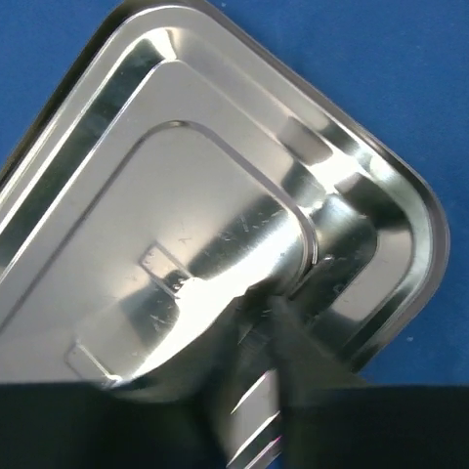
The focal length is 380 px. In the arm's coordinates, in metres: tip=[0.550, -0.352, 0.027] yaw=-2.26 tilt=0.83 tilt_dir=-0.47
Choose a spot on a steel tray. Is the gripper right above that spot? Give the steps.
Steel tray: at (182, 160)
Spot straight below the gripper: (259, 299)
Offset right in the image ≈ -0.032 m
Offset up in the image ≈ 0.055 m
Image right, in the arm's axes = (cos(yaw), sin(yaw)) = (cos(-2.26), sin(-2.26)) = (-0.636, -0.772)
Image up, in the arm's axes = (-sin(yaw), cos(yaw)) = (0.772, -0.636)
Move = offset right × image right + offset up × image up = -0.032 × (-0.636, -0.772) + 0.055 × (0.772, -0.636) = (0.063, -0.010) m
Goal = tip + move = (0.550, -0.352) + (0.063, -0.010) = (0.613, -0.362) m
Length of the move = √(0.063² + (-0.010)²) = 0.064 m
Lined up (within 0.02 m)? 0.064 ≥ 0.02, so no
